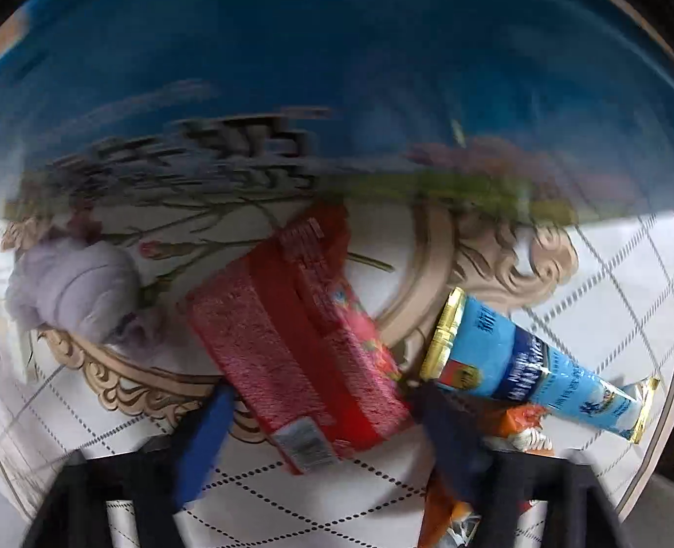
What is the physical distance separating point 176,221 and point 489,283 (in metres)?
0.143

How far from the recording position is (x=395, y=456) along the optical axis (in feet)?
0.416

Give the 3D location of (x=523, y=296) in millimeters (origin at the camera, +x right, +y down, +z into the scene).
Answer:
(87, 9, 122)

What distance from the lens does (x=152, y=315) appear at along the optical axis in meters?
0.125

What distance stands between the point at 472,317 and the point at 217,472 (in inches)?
6.01

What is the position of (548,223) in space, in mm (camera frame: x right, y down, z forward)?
(99, -26, 116)

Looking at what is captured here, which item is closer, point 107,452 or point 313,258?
point 313,258

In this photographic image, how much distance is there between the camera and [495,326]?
0.116 meters

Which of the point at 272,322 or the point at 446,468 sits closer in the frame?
the point at 446,468

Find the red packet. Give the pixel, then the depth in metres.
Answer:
(298, 343), 0.110 metres

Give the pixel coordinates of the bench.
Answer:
[622,284]

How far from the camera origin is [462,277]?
0.123 m

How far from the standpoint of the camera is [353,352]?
0.358 feet

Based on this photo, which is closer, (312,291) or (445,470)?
(445,470)

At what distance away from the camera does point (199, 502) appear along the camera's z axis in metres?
0.131

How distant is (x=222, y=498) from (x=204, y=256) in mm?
137

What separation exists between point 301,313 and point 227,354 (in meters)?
0.035

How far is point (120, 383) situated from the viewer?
129 mm

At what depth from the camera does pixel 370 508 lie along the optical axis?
5.07 inches
